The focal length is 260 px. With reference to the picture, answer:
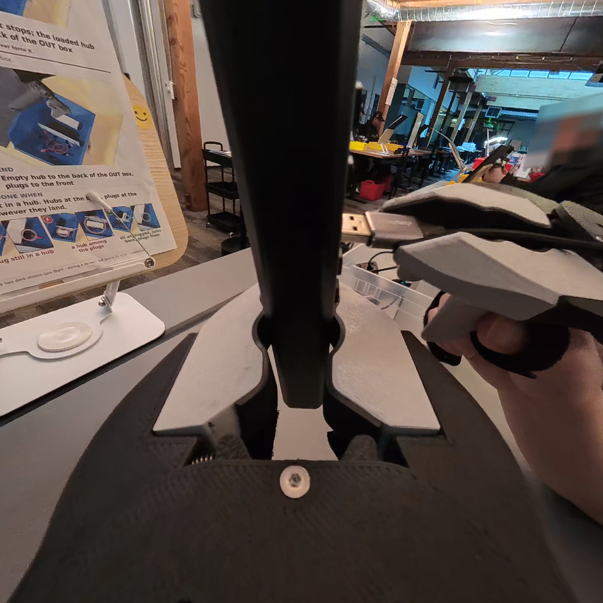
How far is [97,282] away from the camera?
29.4 centimetres

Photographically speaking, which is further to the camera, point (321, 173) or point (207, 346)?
point (207, 346)

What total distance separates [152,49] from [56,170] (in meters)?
4.685

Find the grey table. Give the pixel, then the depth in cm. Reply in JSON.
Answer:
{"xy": [45, 460], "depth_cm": 26.4}

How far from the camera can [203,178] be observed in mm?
2849

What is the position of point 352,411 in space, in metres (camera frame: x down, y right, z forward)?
(0.029, 0.013, 0.067)

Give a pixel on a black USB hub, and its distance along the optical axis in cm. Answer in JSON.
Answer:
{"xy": [288, 161], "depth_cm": 5.0}

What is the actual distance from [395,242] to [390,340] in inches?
1.41

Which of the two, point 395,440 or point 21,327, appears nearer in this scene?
point 395,440

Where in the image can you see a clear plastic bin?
[388, 287]

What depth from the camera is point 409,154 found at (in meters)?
4.533

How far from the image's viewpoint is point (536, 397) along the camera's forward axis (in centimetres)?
17.9

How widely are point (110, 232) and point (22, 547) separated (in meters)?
0.301

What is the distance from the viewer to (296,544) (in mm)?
42

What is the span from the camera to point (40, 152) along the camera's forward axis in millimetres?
260

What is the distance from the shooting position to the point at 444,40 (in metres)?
4.727

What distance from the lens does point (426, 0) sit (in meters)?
4.257

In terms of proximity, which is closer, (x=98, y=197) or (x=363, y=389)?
(x=363, y=389)

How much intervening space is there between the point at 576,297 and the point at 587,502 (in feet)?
1.106

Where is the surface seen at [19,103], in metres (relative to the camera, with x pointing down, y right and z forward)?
(-0.185, -0.263, 0.244)

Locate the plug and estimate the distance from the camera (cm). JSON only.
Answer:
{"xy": [391, 227], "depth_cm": 9.6}

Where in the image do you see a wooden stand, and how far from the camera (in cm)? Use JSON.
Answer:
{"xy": [163, 181], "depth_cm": 35.5}
